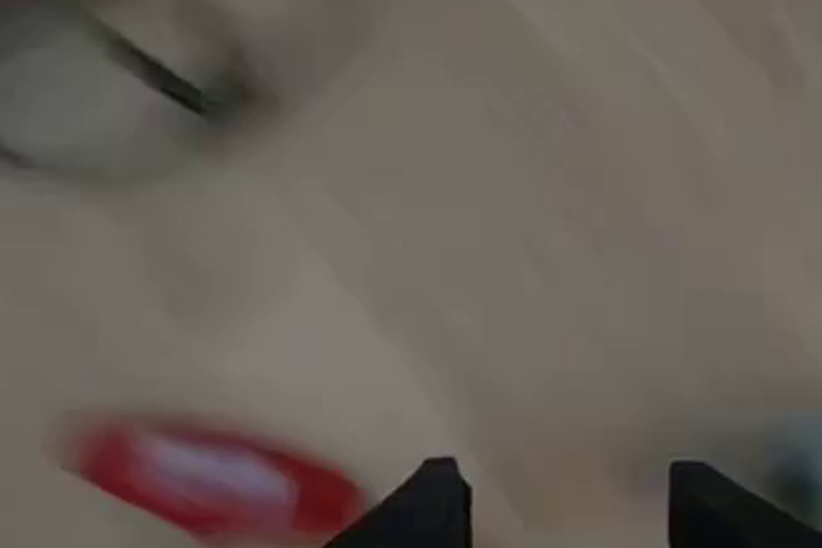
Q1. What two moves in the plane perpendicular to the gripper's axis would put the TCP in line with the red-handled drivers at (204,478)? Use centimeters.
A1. Move 8.5 centimeters to the left and 5.2 centimeters down.

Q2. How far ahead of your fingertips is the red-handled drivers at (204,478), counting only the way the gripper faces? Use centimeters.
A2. Estimated 9.1 centimeters.

